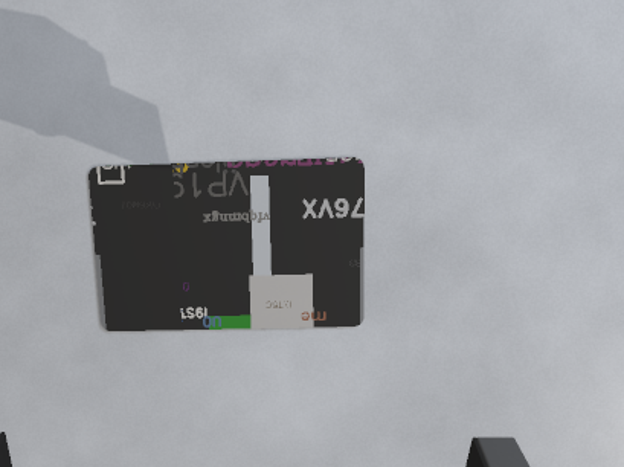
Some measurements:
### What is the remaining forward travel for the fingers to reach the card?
The forward distance from the fingertips along the tool axis to the card is 0.100 m.

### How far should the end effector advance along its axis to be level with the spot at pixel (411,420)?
Along the tool axis, the spot at pixel (411,420) sits beyond the tool tip by 0.080 m.

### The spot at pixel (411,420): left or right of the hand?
Compared with the jaws, the spot at pixel (411,420) is off to the right.

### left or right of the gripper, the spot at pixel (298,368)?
The lateral correction needed for the spot at pixel (298,368) is to the right.

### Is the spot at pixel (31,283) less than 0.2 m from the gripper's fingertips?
Yes.

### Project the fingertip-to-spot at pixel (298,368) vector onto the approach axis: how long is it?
The forward offset of the spot at pixel (298,368) from the gripper's fingertips along the gripper's pointing direction is 0.087 m.

